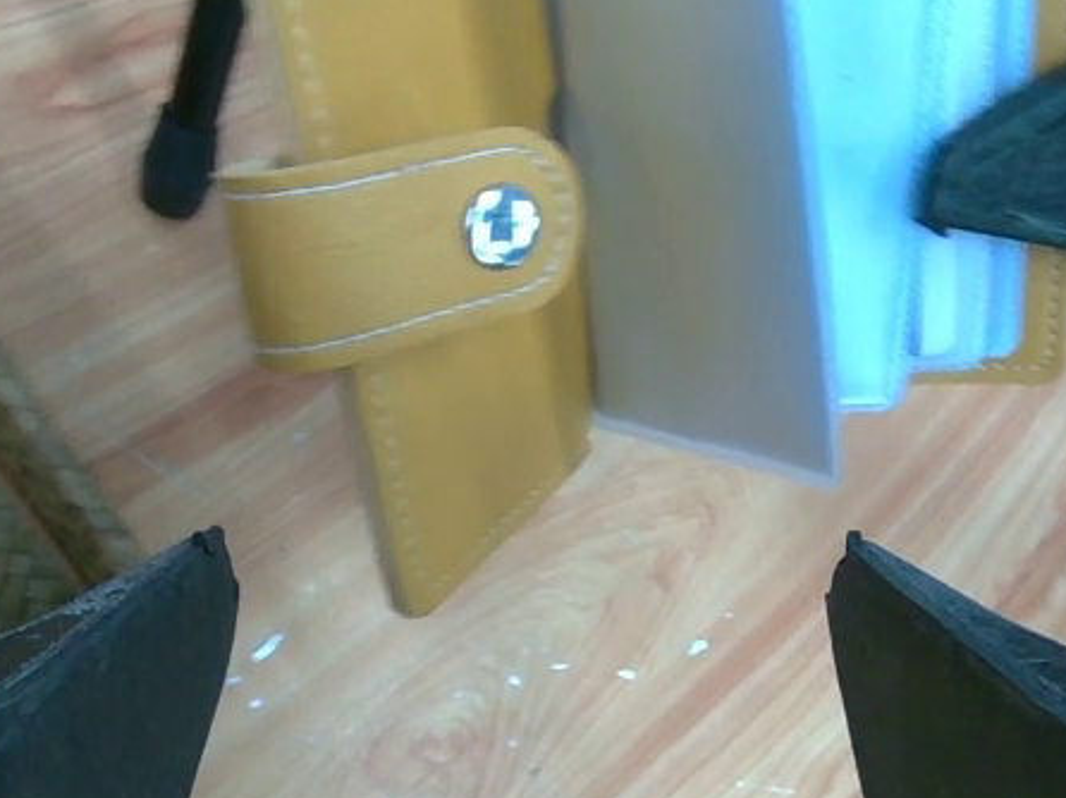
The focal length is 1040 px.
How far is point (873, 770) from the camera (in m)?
0.129
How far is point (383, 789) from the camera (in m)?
0.250
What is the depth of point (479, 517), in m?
0.149
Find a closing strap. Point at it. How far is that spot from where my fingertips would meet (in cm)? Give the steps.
Where the fingertips would meet: pixel (532, 560), depth ≈ 14.9 cm
Closing strap: pixel (407, 244), depth ≈ 11.5 cm
Forward = object depth - fingertip depth = 11.5 - 14.9 = -3.4 cm
Right of the fingertips ≈ -1.4 cm
Down from the fingertips ≈ -3.9 cm
Straight-line distance = √(forward² + right² + down²) = √((-3.4)² + (-1.4)² + (-3.9)²) = 5.4 cm
